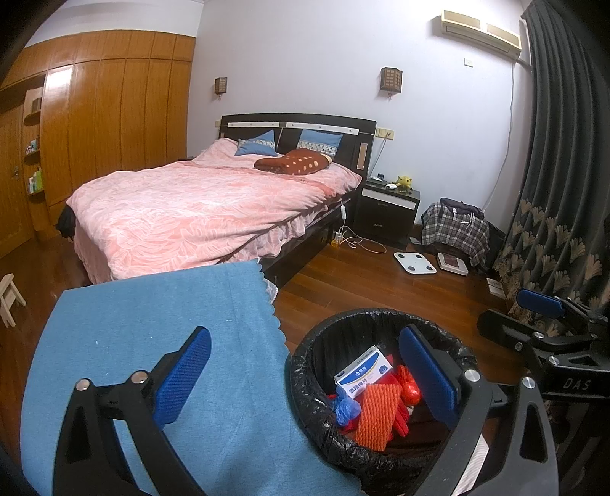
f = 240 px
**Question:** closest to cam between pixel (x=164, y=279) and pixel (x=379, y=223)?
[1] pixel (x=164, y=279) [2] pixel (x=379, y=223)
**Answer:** [1] pixel (x=164, y=279)

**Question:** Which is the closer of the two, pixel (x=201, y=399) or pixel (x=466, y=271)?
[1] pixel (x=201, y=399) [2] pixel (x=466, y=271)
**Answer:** [1] pixel (x=201, y=399)

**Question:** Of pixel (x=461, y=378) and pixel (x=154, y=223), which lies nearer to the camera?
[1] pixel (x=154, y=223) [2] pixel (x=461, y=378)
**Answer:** [2] pixel (x=461, y=378)

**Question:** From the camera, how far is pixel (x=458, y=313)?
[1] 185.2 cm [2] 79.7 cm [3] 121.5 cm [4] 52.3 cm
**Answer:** [3] 121.5 cm

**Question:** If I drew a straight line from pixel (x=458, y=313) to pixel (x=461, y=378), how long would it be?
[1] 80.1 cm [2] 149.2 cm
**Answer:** [2] 149.2 cm

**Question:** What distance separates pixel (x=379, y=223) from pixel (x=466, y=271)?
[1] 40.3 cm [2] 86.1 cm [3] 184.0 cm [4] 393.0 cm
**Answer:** [2] 86.1 cm

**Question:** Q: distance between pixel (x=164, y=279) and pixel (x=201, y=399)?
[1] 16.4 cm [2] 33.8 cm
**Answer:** [2] 33.8 cm

